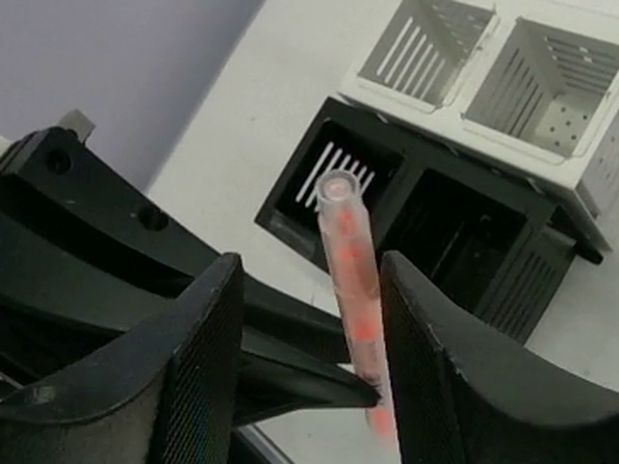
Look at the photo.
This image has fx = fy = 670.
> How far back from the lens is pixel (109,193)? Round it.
Pixel (109,193) sits about 8 in away.
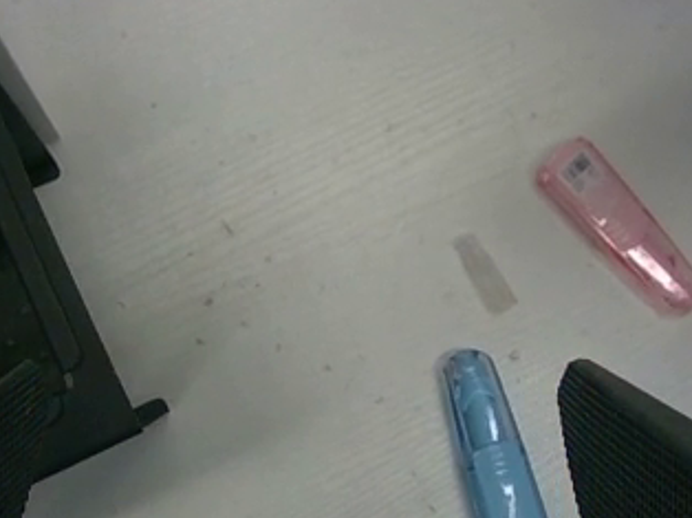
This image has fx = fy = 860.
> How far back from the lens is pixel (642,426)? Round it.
Pixel (642,426) sits about 4 in away.
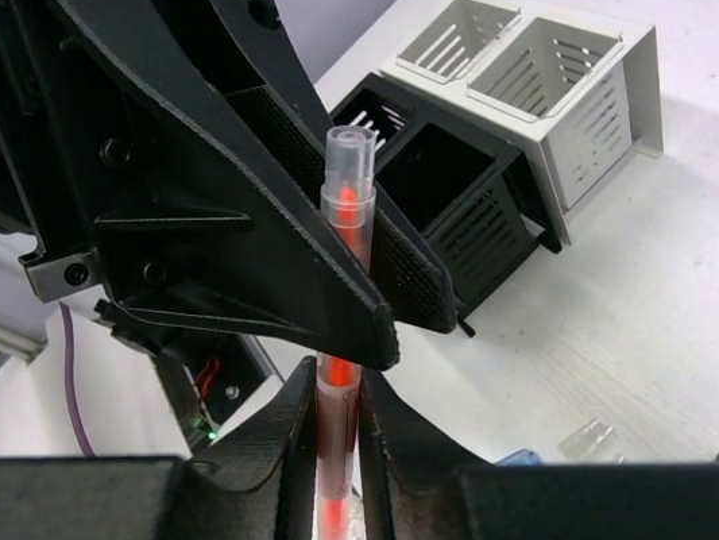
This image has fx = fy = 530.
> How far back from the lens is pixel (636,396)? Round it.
Pixel (636,396) sits about 14 in away.
